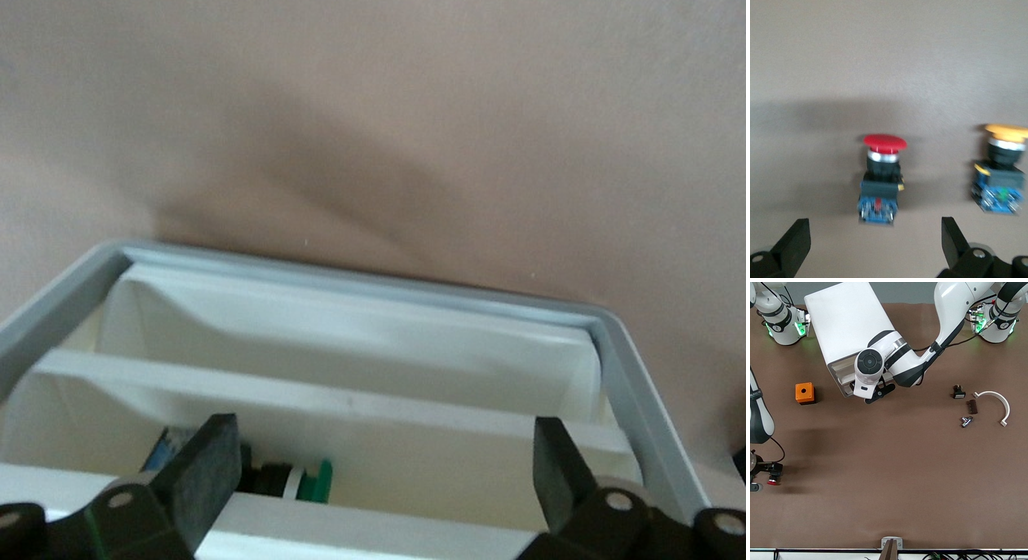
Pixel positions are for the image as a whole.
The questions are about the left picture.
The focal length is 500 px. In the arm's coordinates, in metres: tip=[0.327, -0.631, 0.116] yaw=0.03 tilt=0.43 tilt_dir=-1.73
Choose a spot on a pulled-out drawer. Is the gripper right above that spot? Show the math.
Pulled-out drawer: pixel (607, 340)
Spot straight below the gripper: (416, 255)
Offset right in the image ~ 0.101 m
Offset up in the image ~ -0.034 m
Image right, in the arm's axes = (cos(yaw), sin(yaw)) = (cos(0.03), sin(0.03)) = (1.000, 0.030)
Image up, in the arm's axes = (-sin(yaw), cos(yaw)) = (-0.030, 1.000)
Move = offset right * image right + offset up * image up = 0.101 * (1.000, 0.030) + (-0.034) * (-0.030, 1.000) = (0.102, -0.031) m
Goal = tip + move = (0.327, -0.631) + (0.102, -0.031) = (0.429, -0.662) m
Length of the move = sqrt(0.102**2 + (-0.031)**2) = 0.107 m
Lined up (within 0.02 m)? 0.107 >= 0.02, so no
